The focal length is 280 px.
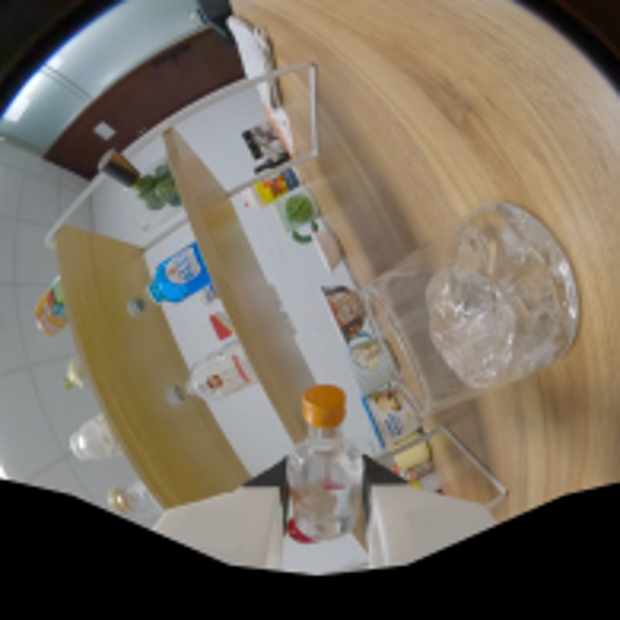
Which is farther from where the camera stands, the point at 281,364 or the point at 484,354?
the point at 281,364

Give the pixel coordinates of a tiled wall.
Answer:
(1, 310)

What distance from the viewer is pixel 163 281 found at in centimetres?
21.0

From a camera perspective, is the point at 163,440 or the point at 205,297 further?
the point at 205,297

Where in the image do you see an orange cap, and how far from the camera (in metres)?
(325,402), 0.098 metres

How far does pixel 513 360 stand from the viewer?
81mm

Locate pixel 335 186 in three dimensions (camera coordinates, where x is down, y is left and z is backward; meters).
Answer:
(-0.185, -0.037, -0.384)

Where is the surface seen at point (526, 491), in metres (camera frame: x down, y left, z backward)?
(0.156, -0.190, -0.142)

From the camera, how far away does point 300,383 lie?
0.295 metres

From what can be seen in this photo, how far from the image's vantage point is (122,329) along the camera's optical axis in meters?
0.278

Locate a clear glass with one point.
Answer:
(503,297)

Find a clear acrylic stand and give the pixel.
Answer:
(414, 341)

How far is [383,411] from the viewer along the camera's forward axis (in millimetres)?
568

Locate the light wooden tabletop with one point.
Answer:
(440, 96)

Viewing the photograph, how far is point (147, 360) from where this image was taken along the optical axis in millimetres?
301

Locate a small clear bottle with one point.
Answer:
(325, 475)

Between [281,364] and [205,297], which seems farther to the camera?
[205,297]

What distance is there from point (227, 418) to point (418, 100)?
2.349m

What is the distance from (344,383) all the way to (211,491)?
184.9cm

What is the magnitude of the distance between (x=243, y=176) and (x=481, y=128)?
233.3 centimetres

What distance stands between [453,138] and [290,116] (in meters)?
0.397

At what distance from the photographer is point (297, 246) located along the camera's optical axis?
2064mm

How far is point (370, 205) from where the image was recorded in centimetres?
28.9
